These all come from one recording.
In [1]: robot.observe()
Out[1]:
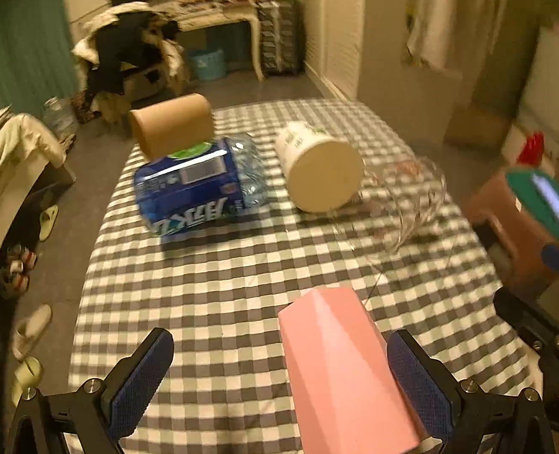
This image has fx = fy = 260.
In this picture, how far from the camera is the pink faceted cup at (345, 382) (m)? Approximately 0.096 meters
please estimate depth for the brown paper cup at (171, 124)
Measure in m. Approximately 0.265 meters
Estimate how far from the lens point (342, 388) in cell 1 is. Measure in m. Approximately 0.094 meters
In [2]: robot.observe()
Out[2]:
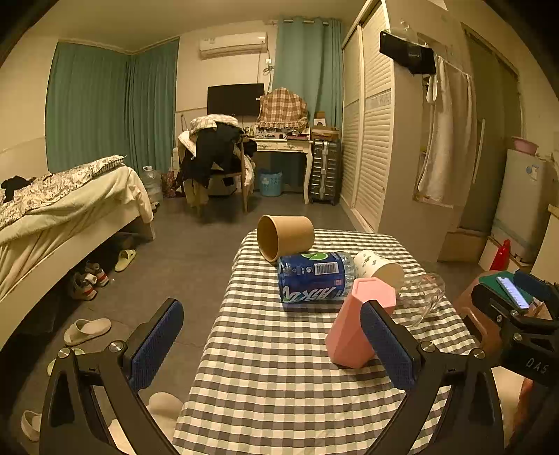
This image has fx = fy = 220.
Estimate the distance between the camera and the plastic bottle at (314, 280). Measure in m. Approximately 0.287 meters
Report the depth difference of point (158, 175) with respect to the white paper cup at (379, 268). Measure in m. Approximately 2.139 meters
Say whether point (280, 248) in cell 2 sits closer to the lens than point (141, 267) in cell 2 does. Yes
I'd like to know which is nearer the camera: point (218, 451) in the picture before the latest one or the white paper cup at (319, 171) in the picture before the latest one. Point (218, 451) in the picture before the latest one
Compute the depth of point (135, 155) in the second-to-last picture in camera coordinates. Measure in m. Approximately 0.348 meters
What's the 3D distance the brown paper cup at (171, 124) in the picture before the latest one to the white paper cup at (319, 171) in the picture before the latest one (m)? Approximately 0.180 meters
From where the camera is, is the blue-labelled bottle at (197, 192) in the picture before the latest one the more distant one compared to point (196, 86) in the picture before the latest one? No
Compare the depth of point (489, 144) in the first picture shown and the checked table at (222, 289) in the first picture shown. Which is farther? Point (489, 144) in the first picture shown
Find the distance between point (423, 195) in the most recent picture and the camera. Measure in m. Approximately 1.111 meters
